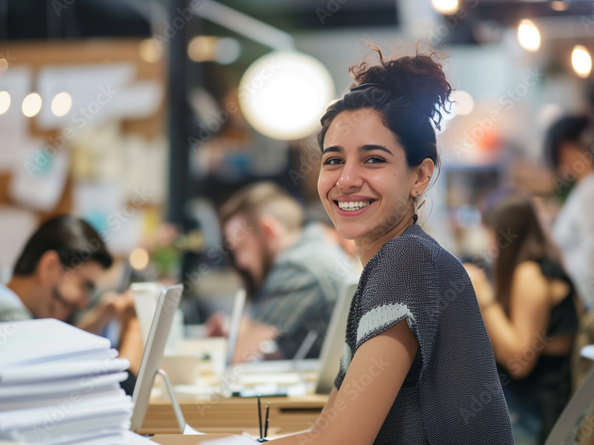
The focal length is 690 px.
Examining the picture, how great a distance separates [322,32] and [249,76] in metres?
3.55

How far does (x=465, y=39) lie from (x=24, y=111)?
12.8 feet

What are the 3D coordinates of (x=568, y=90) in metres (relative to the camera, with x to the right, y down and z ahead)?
(2.91, -1.42, 7.43)

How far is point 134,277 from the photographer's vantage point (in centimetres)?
421

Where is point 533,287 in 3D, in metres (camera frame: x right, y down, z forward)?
(1.05, 0.29, 3.08)

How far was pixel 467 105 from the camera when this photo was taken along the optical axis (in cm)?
835

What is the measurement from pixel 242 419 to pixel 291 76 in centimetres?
408

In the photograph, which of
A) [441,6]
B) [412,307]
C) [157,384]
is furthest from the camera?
[441,6]

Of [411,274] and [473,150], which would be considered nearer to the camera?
[411,274]

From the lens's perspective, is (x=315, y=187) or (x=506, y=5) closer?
(x=506, y=5)

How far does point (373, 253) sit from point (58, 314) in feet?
5.46

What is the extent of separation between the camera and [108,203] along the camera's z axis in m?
5.64

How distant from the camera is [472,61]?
8.72 metres

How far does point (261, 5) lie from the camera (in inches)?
340

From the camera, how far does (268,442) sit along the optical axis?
4.13 ft

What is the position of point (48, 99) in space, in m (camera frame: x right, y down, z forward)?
(-2.00, -0.99, 5.49)

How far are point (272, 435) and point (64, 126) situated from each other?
4.22 meters

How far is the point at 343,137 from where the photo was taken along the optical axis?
1.42 meters

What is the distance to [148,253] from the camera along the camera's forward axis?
5.52 metres

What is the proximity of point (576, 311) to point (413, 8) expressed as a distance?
3710 millimetres

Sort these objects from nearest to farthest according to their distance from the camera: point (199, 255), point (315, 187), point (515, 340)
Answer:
point (515, 340)
point (199, 255)
point (315, 187)

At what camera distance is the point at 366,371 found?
119 cm

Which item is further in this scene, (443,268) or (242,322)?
(242,322)
